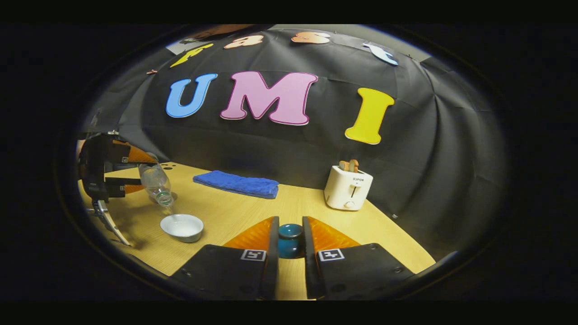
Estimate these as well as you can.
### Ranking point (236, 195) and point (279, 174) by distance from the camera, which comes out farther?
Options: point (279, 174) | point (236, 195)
point (279, 174)

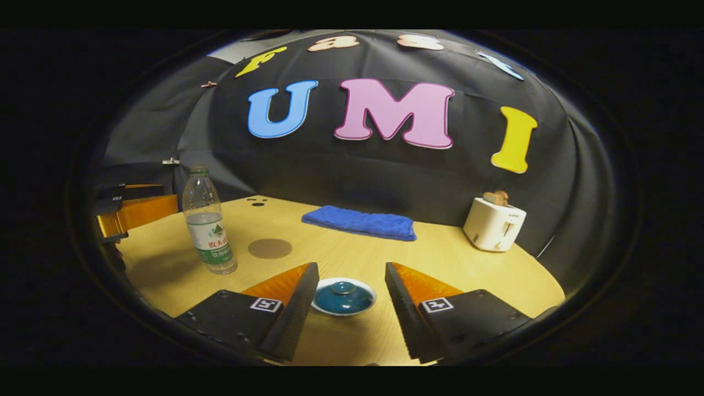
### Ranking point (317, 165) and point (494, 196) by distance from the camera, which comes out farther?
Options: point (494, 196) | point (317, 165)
point (317, 165)

